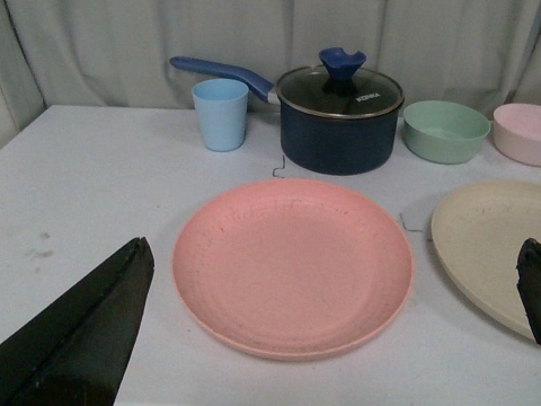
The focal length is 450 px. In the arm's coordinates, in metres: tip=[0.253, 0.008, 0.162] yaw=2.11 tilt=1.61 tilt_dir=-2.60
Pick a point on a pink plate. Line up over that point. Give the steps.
Pink plate: pixel (293, 267)
Going straight down, the gripper lands: below the picture
Error right in the picture: about 0.009 m
Error up in the picture: about 0.255 m
Picture right, in the arm's axes = (cos(yaw), sin(yaw)) = (cos(2.11), sin(2.11)) = (-0.513, 0.858)
Picture up, in the arm's axes = (-sin(yaw), cos(yaw)) = (-0.858, -0.513)
Move = error right * picture right + error up * picture up = 0.009 * (-0.513, 0.858) + 0.255 * (-0.858, -0.513) = (-0.223, -0.123) m
Target = tip + move = (0.253, 0.008) + (-0.223, -0.123) = (0.030, -0.115) m
Distance to move = sqrt((-0.223)^2 + (-0.123)^2) = 0.255 m
Lined up before moving (within 0.02 m)? 0.255 >= 0.02, so no
